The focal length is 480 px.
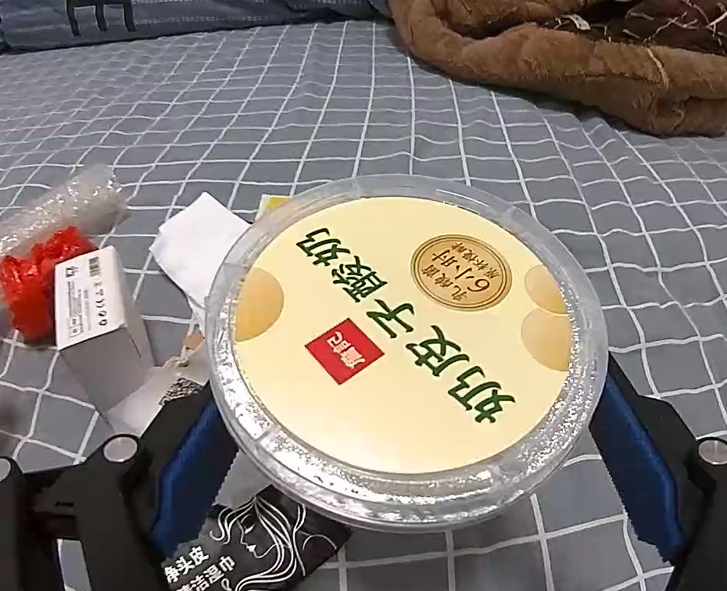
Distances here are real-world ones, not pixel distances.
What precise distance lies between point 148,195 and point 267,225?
1.080 feet

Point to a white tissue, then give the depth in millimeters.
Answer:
(193,238), 317 millimeters

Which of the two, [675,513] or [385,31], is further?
[385,31]

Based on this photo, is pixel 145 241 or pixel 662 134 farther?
pixel 662 134

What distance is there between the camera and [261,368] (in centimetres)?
9.3

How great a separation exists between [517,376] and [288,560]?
16.2 cm

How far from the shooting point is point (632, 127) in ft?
1.54

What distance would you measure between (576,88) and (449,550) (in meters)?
0.49

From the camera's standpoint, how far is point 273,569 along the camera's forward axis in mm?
192

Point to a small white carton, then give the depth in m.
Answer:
(95, 306), 0.219 m

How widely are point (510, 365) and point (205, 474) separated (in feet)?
0.21

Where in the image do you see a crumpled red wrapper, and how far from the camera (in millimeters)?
(36, 279), 260 millimeters

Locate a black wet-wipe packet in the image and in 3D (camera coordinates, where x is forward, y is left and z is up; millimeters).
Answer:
[248,567], at (192, 56, -125)

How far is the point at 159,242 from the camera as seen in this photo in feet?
1.03

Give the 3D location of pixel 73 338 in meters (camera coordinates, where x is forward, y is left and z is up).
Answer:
(0.203, 0.141, -0.025)

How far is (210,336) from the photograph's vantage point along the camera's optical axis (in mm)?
98

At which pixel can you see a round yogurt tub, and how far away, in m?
(402, 353), 0.095 m

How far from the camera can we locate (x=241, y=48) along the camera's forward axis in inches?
25.94

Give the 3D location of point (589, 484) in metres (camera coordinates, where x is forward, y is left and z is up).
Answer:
(0.217, -0.112, -0.102)

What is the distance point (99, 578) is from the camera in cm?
5.1

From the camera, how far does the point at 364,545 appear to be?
0.20 m

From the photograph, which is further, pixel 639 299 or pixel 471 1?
pixel 471 1
